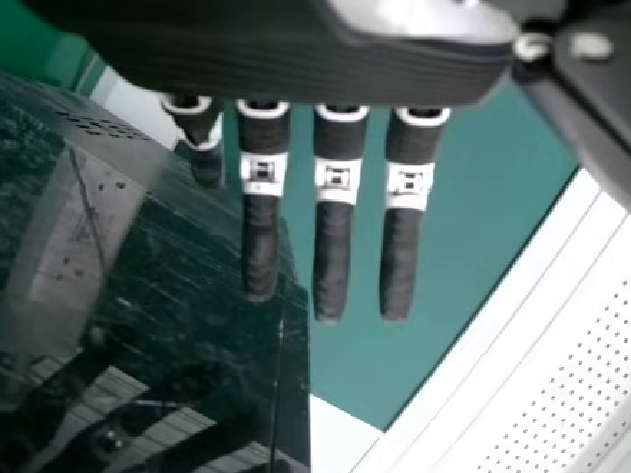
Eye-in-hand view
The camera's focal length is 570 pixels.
1. how far past the glossy door near (178,268) is the surface at (494,121), depth-wise
Measure in centimeters. Answer in a sentence.
How much farther the surface at (494,121) is than the glossy door near (178,268) from the camera: 45.1 cm.
2. In one sentence, what does the picture show?
It shows a black and white robotic hand with its fingers pointing down in front of a teal-green surface, beside a shiny dark panel and a white perforated panel.
3. 2024-03-18 07:42:15 INFO inventory: scanned unit model=MJ-310 status=ok
Which model value is recorded in the log line?
MJ-310
4. How many edges does a square-based pyramid have?
Eight edges
5. Describe the whole scene in this photo.
A dark robotic hand with black fingers banded in white hangs down from the top of the view. Below and to the left is a dark, glossy surface with reflections in it, and behind the fingers is a plain teal-green area. On the right there are white edges and a white panel covered in small holes.
